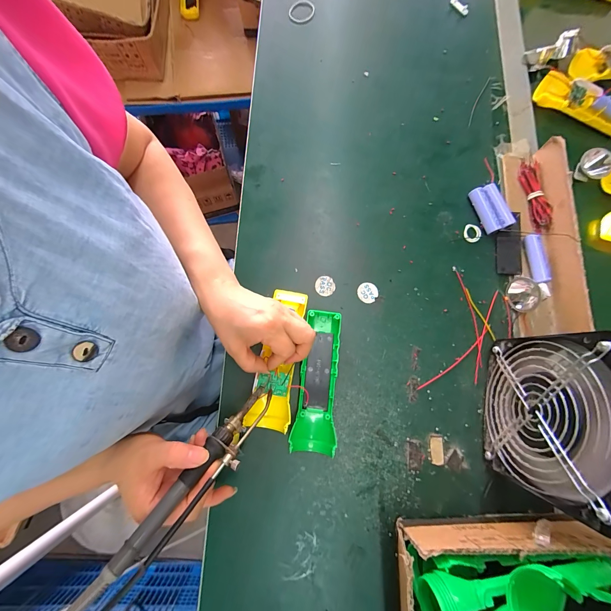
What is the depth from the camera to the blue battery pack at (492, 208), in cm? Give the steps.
Edge pixels: (481, 186), (503, 230)
Actual size parallel to the image plane ≈ 6.7 cm
Apparent size = √((503 - 481)² + (230 - 186)²) = 49 px
Focal length ≈ 280 px
Depth = focal length × actual size / apparent size = 280 × 6.7 / 49 = 38.3 cm
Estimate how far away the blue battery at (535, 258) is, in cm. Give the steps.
Edge pixels: (531, 233), (543, 283)
Actual size parallel to the image plane ≈ 6.7 cm
Apparent size = √((543 - 531)² + (283 - 233)²) = 51 px
Depth = focal length × actual size / apparent size = 280 × 6.7 / 51 = 36.8 cm
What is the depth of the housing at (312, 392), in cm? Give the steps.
Edge pixels: (327, 311), (310, 452)
Actual size parallel to the image plane ≈ 17.0 cm
Apparent size = √((327 - 310)² + (452 - 311)²) = 142 px
Depth = focal length × actual size / apparent size = 280 × 17.0 / 142 = 33.5 cm
